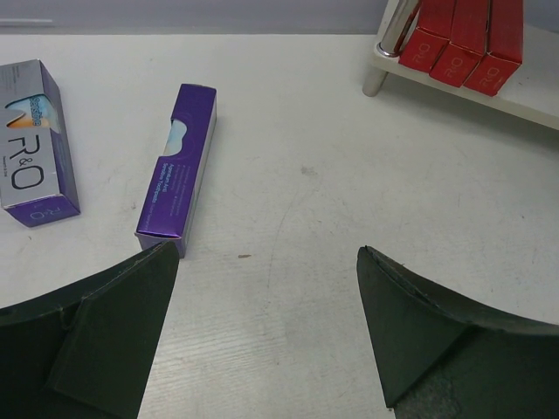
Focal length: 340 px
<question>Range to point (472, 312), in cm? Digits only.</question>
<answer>7.7</answer>
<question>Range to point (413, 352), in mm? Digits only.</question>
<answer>88</answer>
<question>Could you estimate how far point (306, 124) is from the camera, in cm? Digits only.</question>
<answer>43.7</answer>
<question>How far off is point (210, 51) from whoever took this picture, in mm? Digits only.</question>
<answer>480</answer>
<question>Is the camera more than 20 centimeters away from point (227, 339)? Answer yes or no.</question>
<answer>yes</answer>
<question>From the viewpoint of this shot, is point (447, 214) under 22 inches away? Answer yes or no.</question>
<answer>yes</answer>
